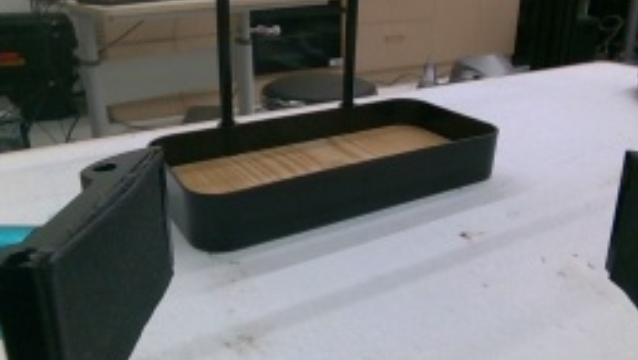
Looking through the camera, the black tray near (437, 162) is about 32.5 cm away.
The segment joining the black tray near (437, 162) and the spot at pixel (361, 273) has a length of 10.2 cm.
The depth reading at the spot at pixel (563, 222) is 31.3 cm.
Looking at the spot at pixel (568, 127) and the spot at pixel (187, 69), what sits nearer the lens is the spot at pixel (568, 127).
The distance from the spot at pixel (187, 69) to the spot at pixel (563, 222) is 176.4 cm.
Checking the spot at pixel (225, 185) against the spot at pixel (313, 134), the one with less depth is the spot at pixel (225, 185).
